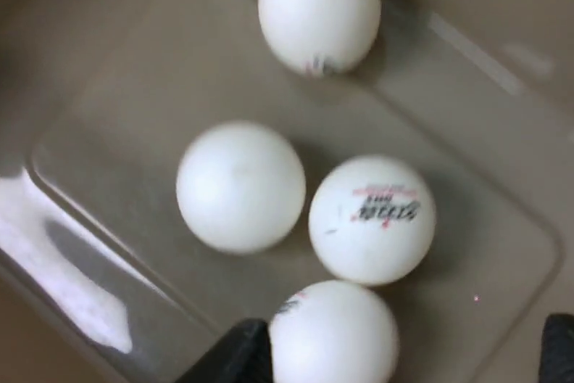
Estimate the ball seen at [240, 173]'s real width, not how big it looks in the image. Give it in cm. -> From the image, the width of the ball seen at [240, 173] is estimated at 3.8 cm.
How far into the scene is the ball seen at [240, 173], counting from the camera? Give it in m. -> Relative to the camera, the ball seen at [240, 173] sits at a depth of 0.193 m.
